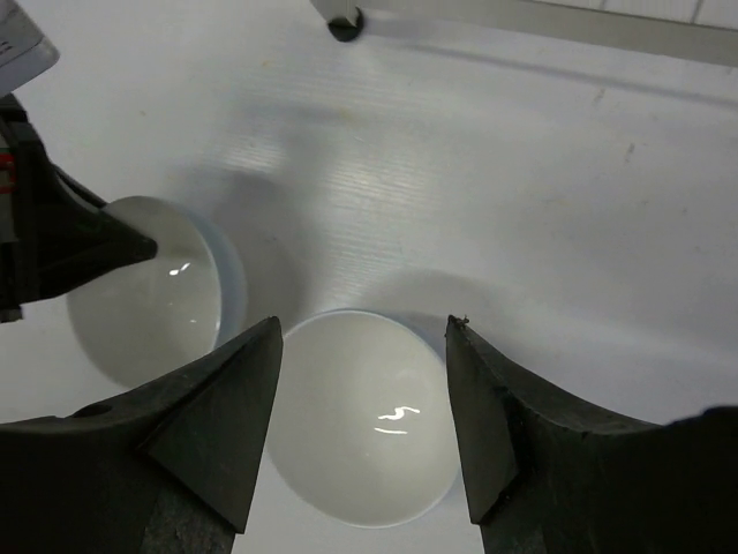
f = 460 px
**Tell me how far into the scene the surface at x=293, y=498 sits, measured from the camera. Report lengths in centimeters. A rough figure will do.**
32

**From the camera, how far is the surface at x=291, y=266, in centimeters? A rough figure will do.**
31

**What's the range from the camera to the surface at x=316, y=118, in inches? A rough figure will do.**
12

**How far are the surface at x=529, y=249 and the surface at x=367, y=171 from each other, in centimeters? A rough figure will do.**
11

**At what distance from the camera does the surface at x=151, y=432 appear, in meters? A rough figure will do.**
0.07

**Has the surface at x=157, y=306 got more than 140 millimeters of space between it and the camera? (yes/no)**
Yes.

